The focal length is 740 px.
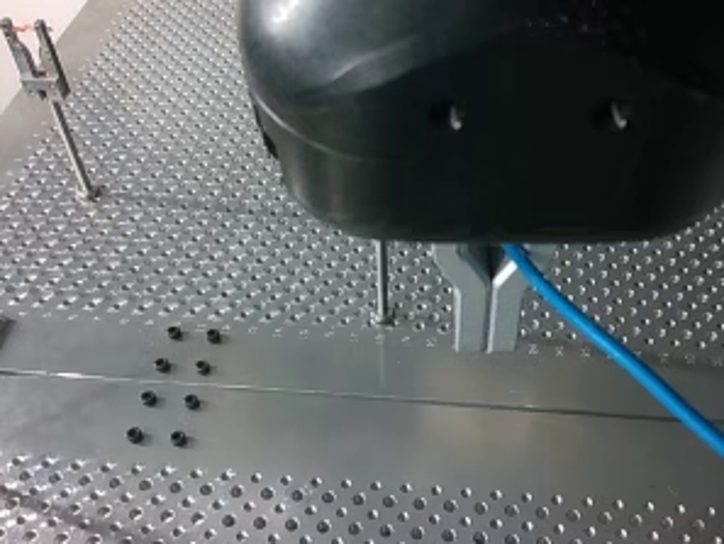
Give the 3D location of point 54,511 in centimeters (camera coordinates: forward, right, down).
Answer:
(49.1, -19.5, 15.3)

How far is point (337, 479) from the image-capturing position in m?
0.49

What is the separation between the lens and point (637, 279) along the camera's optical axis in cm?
60.6

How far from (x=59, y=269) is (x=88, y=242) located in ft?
0.11

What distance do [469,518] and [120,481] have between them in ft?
0.75

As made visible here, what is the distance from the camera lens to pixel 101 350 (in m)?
0.58

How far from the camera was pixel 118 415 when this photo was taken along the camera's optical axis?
1.763 ft

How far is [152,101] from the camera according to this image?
31.41 inches

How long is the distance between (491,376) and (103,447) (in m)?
0.28

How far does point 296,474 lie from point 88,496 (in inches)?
5.21

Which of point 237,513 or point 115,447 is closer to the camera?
point 237,513

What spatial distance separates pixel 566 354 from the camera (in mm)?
557

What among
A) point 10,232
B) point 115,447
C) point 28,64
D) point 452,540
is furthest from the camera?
point 10,232

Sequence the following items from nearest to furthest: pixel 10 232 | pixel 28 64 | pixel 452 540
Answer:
pixel 452 540 < pixel 28 64 < pixel 10 232

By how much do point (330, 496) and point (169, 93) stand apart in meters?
0.49

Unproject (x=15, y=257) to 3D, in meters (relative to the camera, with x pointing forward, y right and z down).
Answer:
(0.648, -0.286, -0.012)

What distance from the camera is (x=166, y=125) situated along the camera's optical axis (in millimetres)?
768

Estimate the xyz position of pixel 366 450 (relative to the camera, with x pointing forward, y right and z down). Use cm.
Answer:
(51.0, 0.3, 12.3)

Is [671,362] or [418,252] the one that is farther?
[418,252]

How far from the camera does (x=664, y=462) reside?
491 mm

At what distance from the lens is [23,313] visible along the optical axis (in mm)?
606

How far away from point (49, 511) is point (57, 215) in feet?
0.94

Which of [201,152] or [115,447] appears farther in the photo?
[201,152]
